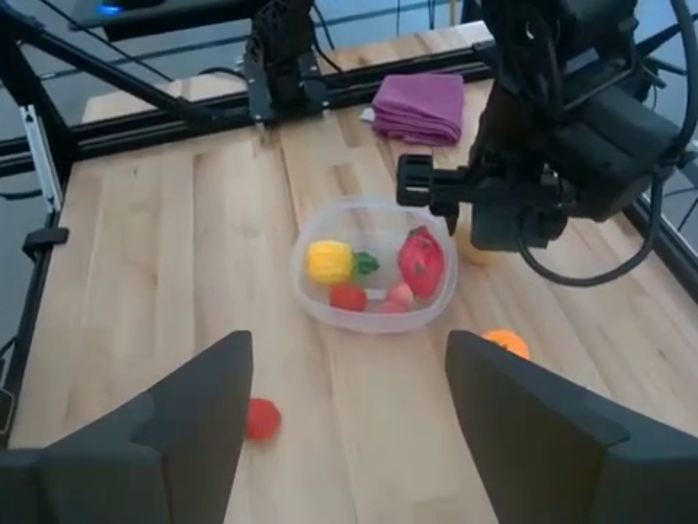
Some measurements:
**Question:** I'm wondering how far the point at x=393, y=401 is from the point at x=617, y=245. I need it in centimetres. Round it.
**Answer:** 32

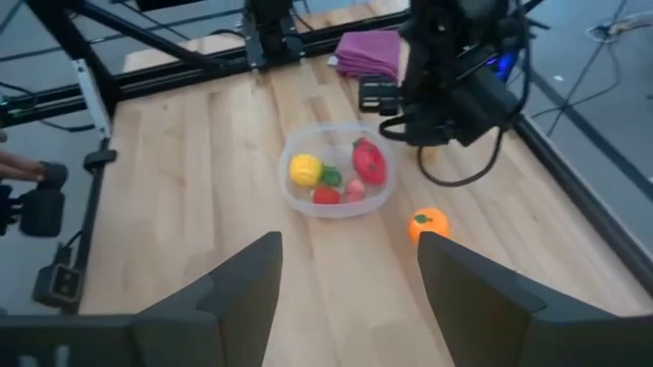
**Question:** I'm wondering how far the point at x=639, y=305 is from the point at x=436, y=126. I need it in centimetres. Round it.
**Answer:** 33

